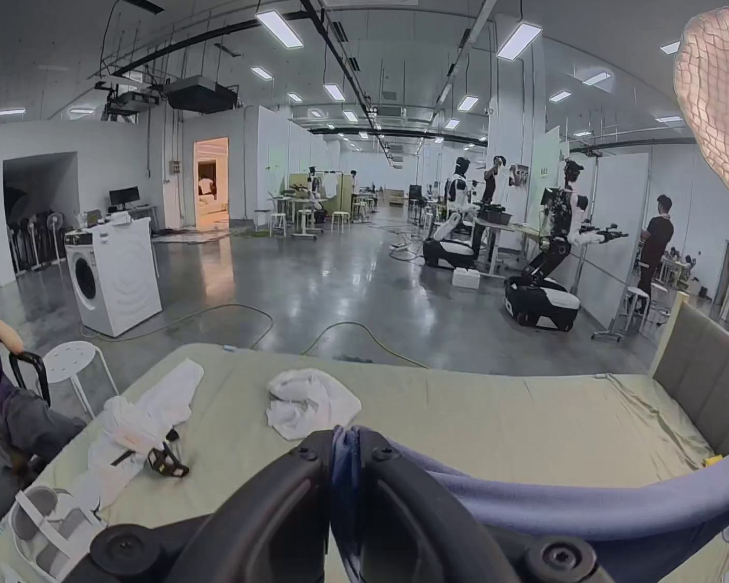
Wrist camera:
camera range to the point at <560, 288> = 2.47 m.
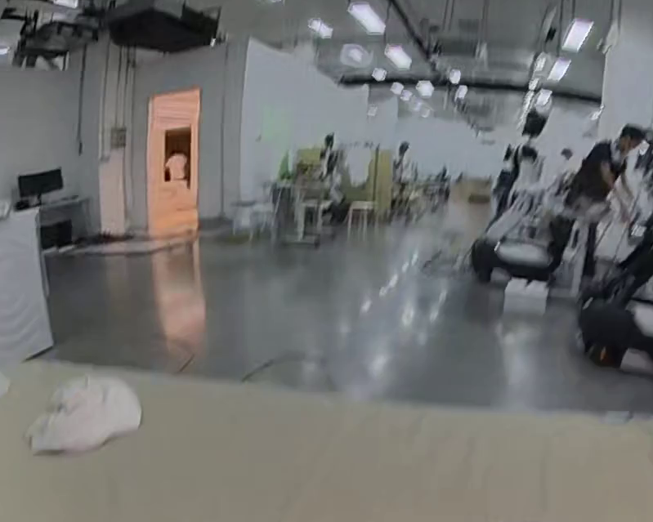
camera range to the point at <418, 372> = 2.15 m.
